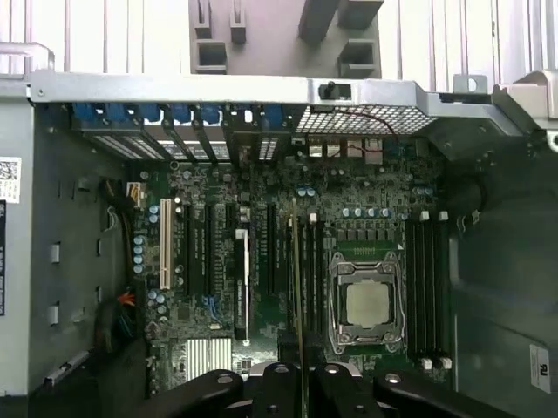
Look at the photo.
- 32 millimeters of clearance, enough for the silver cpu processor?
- nope
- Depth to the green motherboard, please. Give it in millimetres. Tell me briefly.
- Looking through the camera, the green motherboard is about 344 millimeters away.
